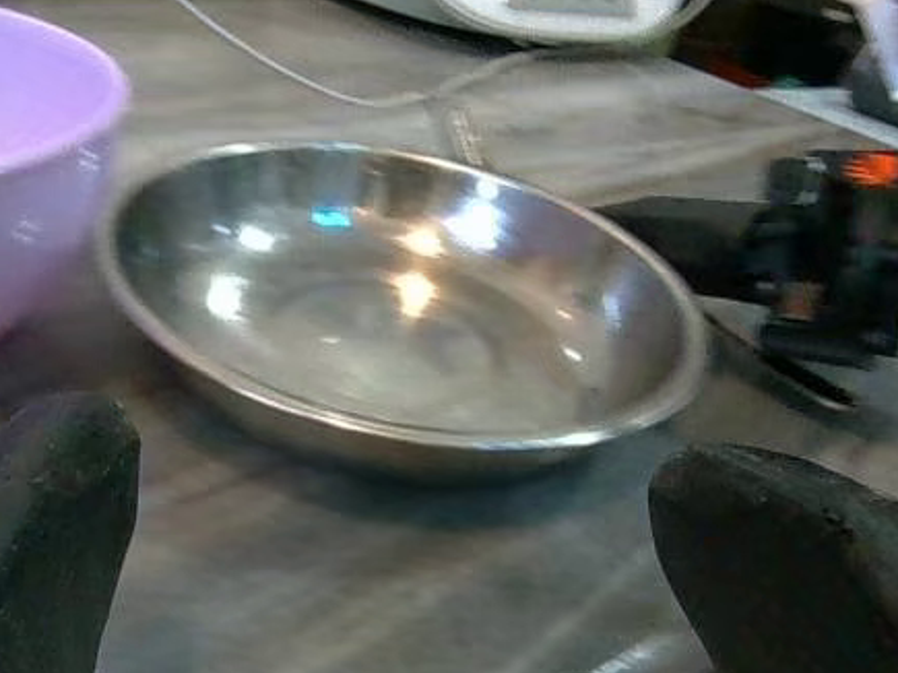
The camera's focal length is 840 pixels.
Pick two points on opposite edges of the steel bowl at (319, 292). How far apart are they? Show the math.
True span ≈ 14.2 cm
Edges: (104, 240), (697, 384)
Span in the image = sqrt((697 - 104)^2 + (384 - 240)^2) = 610 px
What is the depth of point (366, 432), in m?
0.167
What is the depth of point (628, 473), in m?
0.205
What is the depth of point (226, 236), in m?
0.239
